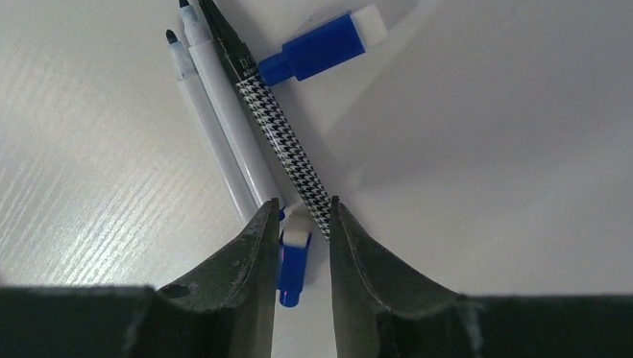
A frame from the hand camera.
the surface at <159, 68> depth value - 6 inches.
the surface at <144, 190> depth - 7 inches.
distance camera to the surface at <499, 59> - 5 inches.
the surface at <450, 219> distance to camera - 6 inches.
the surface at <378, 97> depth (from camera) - 6 inches.
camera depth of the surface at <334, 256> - 5 inches.
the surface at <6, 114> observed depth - 6 inches.
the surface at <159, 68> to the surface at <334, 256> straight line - 4 inches.
